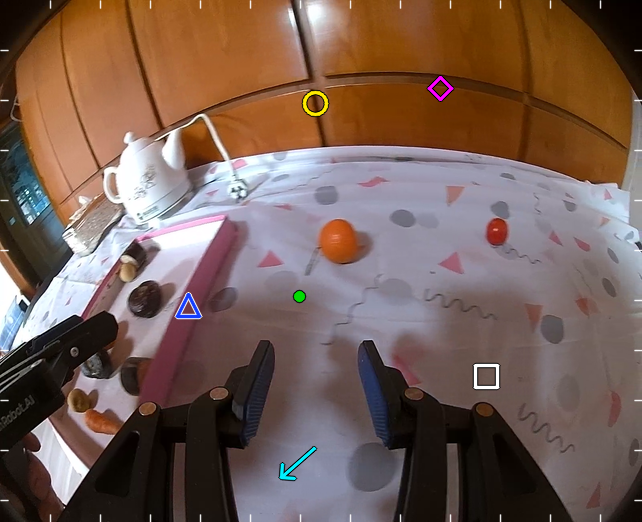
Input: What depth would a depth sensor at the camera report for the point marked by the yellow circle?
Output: 14 in
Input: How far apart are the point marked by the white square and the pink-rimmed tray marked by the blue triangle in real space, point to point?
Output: 10 in
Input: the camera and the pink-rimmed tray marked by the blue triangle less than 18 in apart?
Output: yes
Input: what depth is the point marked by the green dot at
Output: 8 in
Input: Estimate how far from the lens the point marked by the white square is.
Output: 5 in
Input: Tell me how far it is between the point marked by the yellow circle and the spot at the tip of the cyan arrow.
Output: 20 in
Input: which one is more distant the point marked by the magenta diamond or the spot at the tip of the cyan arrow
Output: the point marked by the magenta diamond
